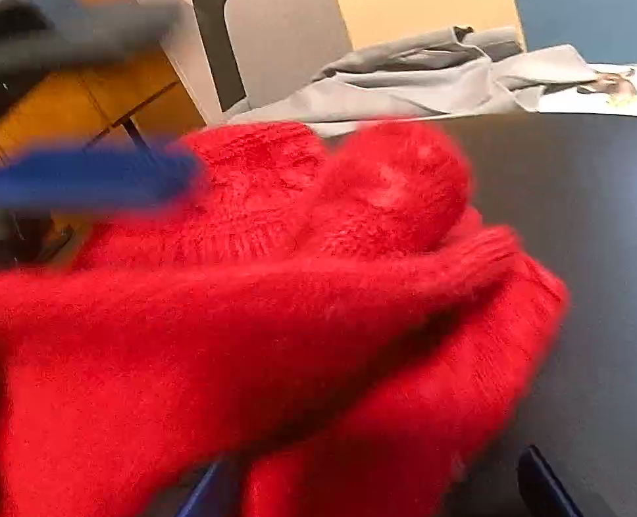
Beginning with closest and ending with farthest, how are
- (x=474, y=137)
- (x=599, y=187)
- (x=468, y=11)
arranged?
(x=599, y=187), (x=474, y=137), (x=468, y=11)

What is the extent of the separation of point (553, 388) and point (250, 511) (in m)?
0.109

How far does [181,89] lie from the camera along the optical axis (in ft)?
5.103

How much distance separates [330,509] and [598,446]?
0.285ft

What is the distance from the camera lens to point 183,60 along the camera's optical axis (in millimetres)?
1473

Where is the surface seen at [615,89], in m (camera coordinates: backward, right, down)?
(-0.443, 0.417, -0.278)

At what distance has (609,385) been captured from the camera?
0.108 meters

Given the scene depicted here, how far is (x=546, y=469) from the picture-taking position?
7.6cm

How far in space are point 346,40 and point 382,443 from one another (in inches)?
37.62

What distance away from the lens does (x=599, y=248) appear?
0.518 ft

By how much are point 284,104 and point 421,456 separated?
35.04 inches

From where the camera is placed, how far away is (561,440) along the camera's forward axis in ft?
0.338

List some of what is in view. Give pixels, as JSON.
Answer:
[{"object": "red knit sweater", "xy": [258, 344]}]

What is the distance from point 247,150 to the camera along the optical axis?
184 millimetres

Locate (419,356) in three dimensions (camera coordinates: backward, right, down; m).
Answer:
(-0.102, 0.027, 0.026)

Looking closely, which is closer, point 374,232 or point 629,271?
point 374,232

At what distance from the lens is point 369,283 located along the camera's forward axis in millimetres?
93

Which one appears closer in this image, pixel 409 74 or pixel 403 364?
pixel 403 364
